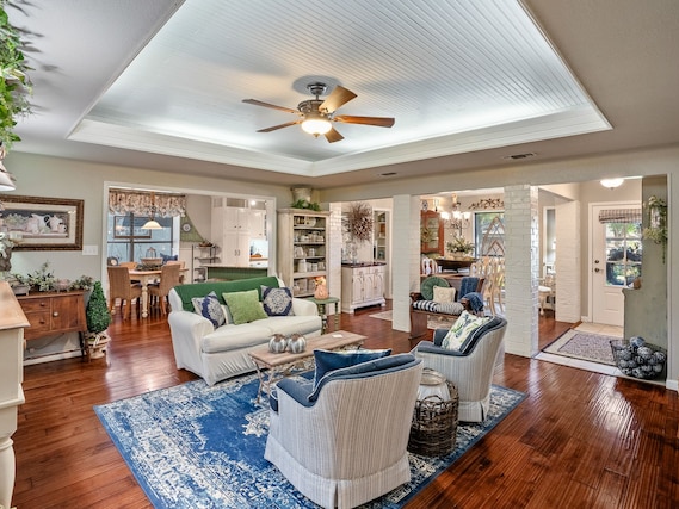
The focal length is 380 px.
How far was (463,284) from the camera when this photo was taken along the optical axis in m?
5.72

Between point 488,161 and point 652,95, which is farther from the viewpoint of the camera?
point 488,161

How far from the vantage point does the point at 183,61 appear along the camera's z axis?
8.88 ft

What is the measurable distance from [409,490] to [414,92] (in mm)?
2942

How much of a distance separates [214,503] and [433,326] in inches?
197

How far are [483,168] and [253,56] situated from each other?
11.4ft

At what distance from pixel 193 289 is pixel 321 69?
2.70m

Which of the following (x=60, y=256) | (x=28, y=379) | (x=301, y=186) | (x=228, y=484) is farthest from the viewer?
(x=301, y=186)

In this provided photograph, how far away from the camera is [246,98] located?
3380 millimetres

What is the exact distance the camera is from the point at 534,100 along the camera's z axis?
11.2 ft

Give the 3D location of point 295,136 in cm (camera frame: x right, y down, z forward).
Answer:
(-53, -142, 460)

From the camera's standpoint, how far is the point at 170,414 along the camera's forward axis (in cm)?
304

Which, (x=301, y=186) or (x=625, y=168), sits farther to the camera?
(x=301, y=186)

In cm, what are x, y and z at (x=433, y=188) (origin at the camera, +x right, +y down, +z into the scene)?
(137, -96, 563)

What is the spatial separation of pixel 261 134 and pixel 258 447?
132 inches

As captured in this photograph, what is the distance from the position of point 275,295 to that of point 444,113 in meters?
2.75

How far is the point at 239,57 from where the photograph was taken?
2660mm

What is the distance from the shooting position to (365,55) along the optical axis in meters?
2.63

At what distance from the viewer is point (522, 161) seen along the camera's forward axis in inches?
181

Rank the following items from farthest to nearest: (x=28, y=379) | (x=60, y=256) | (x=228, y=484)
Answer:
1. (x=60, y=256)
2. (x=28, y=379)
3. (x=228, y=484)

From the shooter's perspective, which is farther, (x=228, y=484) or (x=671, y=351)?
(x=671, y=351)

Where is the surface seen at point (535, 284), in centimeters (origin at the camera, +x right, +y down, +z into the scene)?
(245, 37, 486)

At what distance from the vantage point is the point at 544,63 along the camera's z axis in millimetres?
2698
